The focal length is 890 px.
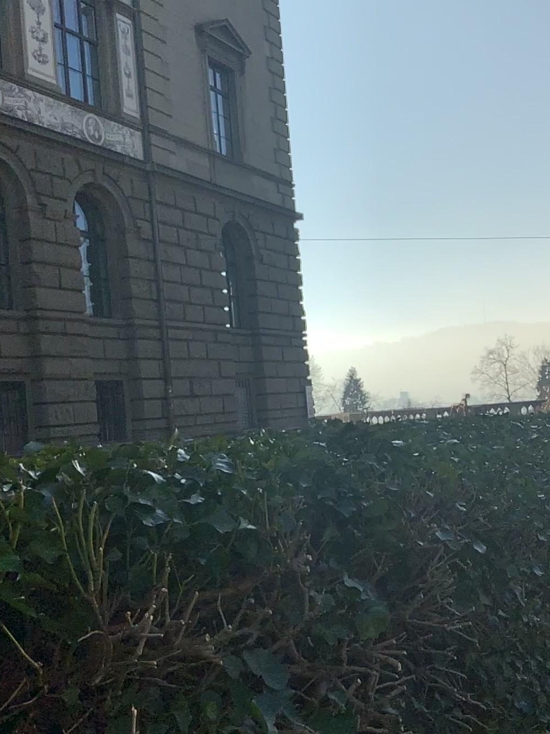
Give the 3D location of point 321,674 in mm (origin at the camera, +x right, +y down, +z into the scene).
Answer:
(86, 578, 1641)

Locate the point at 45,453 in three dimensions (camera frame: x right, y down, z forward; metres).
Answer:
(-0.32, 0.12, 1.25)

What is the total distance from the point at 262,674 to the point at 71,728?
37cm

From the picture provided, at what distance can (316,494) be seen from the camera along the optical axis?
1806mm

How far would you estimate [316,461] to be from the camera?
6.21 feet

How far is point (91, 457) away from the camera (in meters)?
1.27

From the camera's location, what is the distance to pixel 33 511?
116 cm

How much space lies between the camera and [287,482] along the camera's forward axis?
1710 mm

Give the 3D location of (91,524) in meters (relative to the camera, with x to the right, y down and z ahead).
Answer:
(-0.25, 0.21, 1.21)

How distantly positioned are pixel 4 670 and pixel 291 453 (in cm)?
78

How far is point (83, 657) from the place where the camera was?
1284 millimetres

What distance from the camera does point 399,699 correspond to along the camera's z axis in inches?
73.1

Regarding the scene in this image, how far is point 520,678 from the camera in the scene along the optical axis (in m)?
2.55

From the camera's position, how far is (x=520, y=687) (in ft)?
8.39
